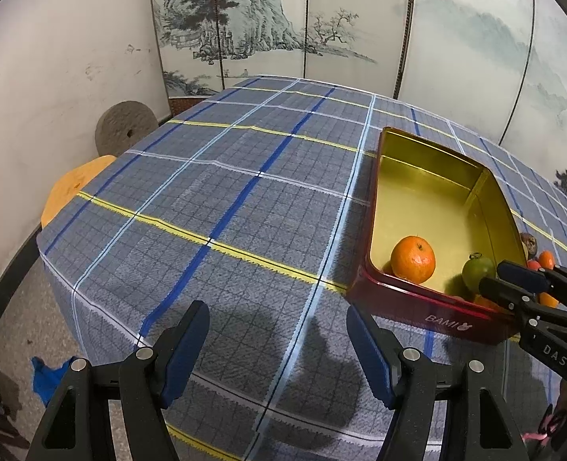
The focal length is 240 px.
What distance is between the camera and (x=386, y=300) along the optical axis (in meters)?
0.152

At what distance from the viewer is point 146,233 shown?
21.8 centimetres

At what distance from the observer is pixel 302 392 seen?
13.1 cm

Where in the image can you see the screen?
[260,27]

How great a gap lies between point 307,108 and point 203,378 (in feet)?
1.489

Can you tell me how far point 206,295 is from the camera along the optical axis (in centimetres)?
17.9

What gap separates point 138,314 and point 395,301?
0.191 metres

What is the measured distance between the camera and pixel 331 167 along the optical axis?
0.294 metres

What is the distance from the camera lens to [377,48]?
698 millimetres

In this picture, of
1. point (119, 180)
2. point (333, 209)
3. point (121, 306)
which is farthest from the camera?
point (119, 180)

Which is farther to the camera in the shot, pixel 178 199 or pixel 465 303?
pixel 178 199

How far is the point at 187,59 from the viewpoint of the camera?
1.143m

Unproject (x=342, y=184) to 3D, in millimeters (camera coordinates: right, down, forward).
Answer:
(68, -53, 272)

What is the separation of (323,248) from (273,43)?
1206 millimetres

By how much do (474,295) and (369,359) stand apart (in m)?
0.183

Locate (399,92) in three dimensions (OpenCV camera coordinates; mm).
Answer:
(450, -537, 754)

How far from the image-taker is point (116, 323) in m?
0.152

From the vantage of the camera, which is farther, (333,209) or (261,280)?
(333,209)
